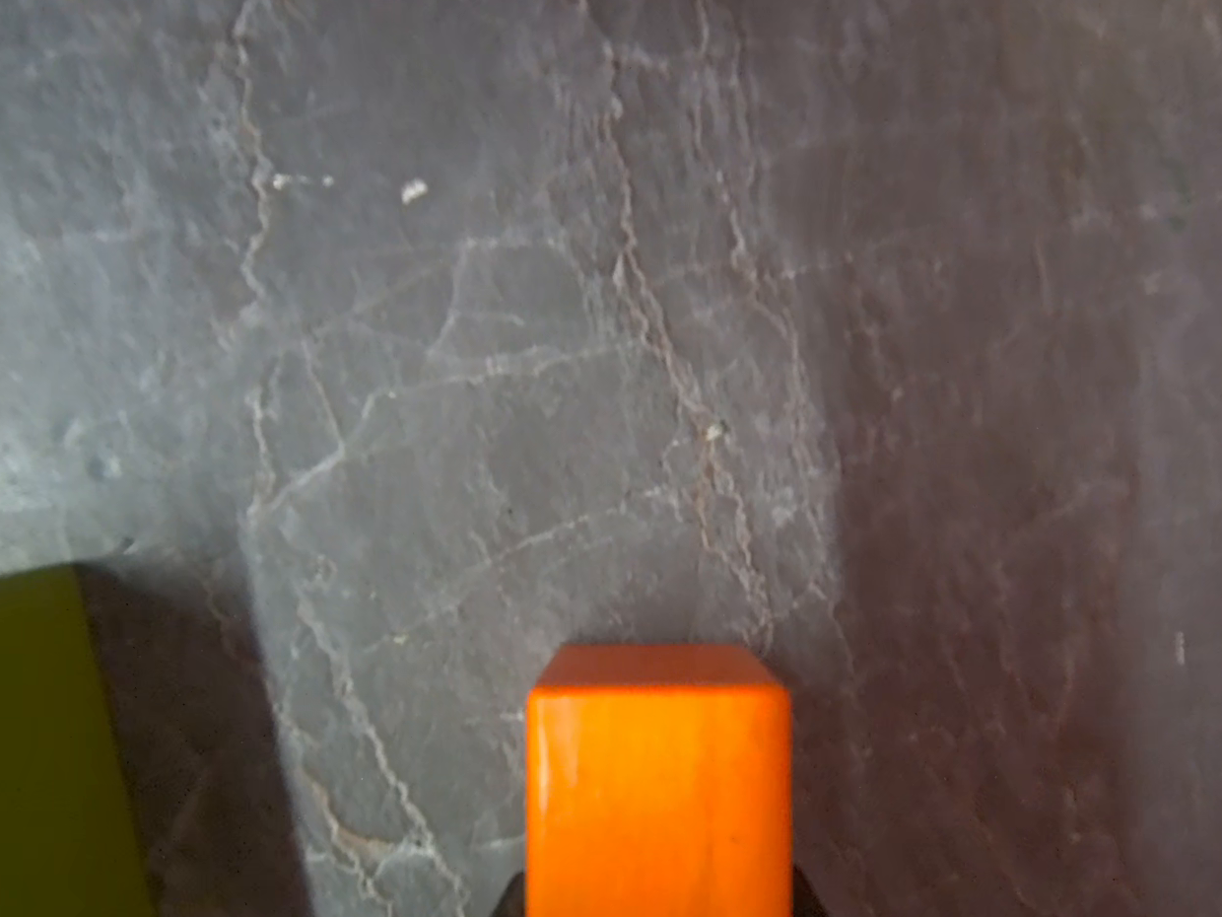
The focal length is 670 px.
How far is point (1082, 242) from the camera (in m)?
0.121
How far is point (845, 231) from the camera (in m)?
0.109
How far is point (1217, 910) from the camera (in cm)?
14.2
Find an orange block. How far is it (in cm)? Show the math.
Location: (656, 726)
Edges: (526, 894), (790, 894)
Apparent size = 790 - 526 = 264 px
Actual size: about 3.0 cm
Depth = focal length * actual size / apparent size = 670 * 3.0 / 264 = 7.6 cm
